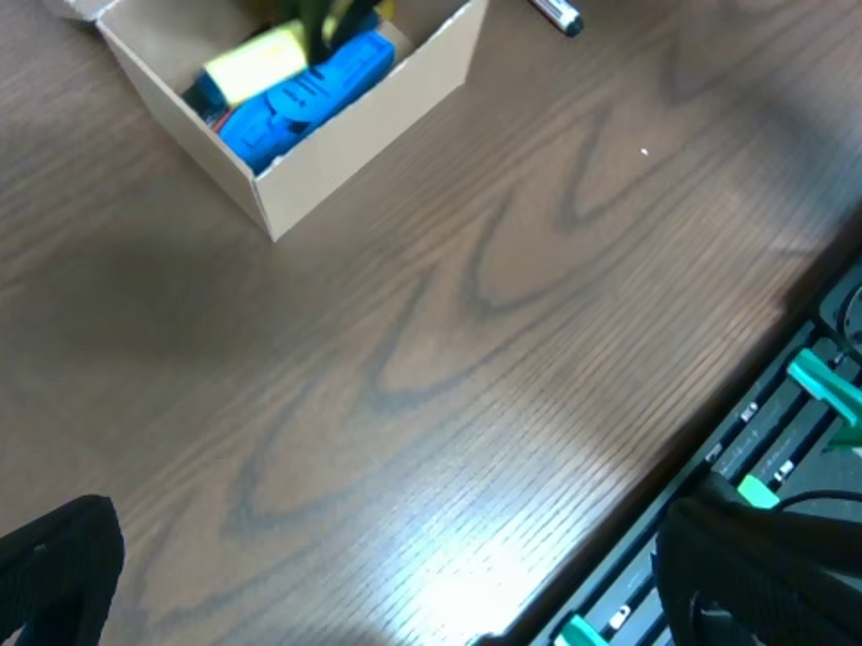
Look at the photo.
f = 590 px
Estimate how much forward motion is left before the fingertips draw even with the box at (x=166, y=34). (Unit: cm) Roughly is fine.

It's 35 centimetres.

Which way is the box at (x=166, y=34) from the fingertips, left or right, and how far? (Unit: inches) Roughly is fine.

I'd say 6 inches to the left.

